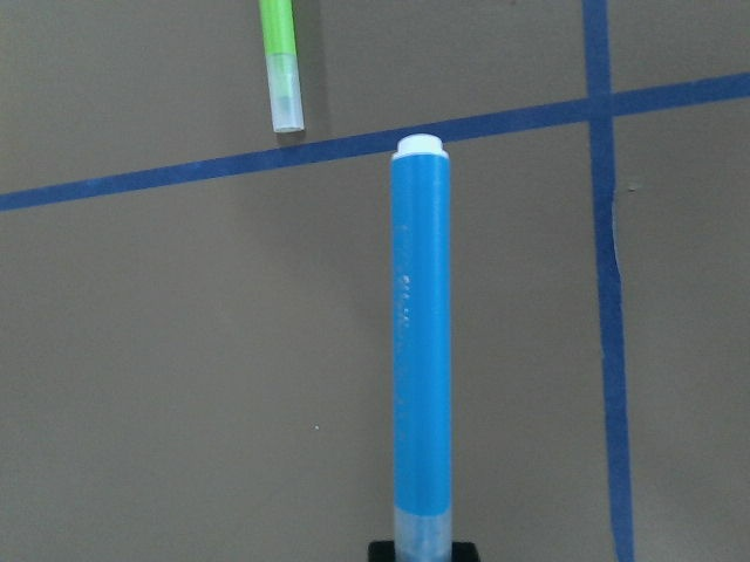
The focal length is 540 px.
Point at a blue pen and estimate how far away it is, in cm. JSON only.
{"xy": [420, 166], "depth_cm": 12.4}
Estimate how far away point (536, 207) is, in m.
0.252
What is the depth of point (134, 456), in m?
0.323
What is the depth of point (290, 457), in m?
0.299
